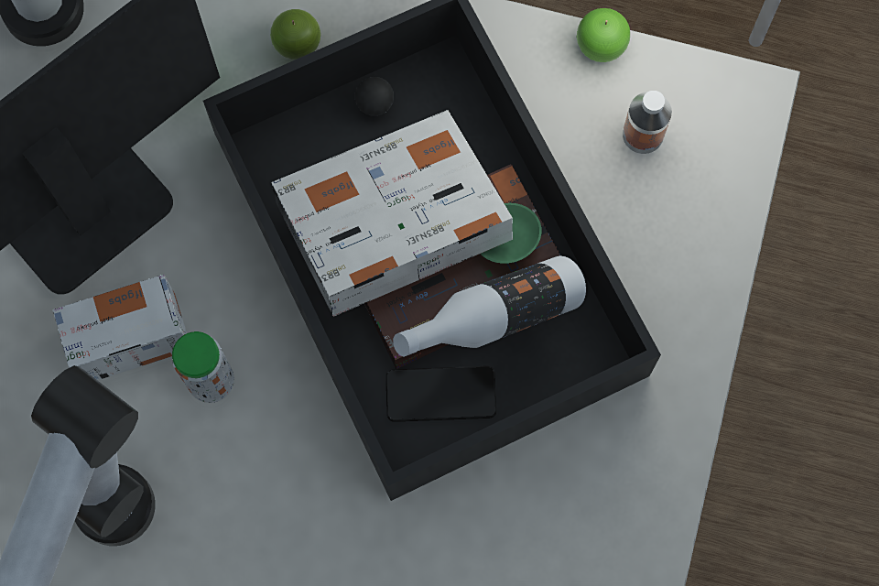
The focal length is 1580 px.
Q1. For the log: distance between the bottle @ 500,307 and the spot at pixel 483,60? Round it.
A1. 0.4 metres.

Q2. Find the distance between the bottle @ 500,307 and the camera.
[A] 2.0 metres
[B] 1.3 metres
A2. [A] 2.0 metres

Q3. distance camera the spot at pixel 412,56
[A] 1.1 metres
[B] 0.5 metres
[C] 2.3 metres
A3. [C] 2.3 metres

